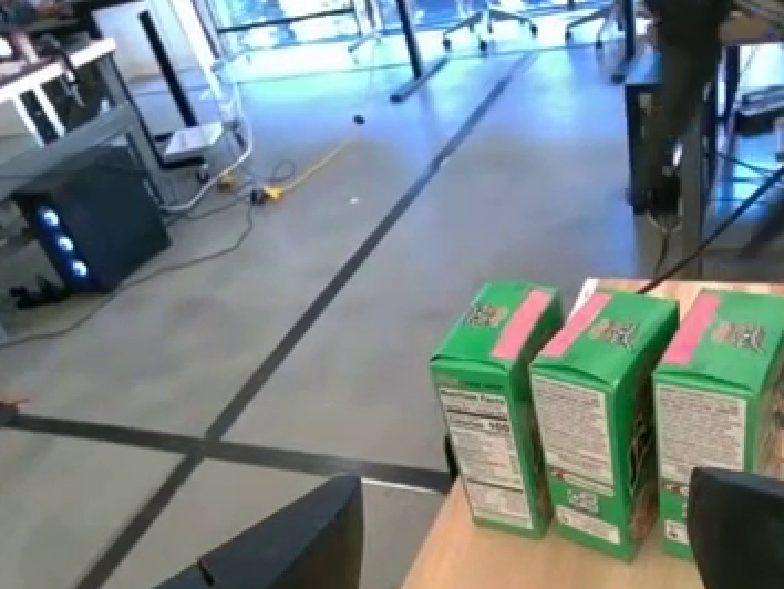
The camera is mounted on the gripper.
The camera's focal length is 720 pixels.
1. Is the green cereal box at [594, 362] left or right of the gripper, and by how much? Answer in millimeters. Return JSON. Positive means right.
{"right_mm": 50}
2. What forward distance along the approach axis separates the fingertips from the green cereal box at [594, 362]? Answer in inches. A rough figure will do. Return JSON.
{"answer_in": 8}
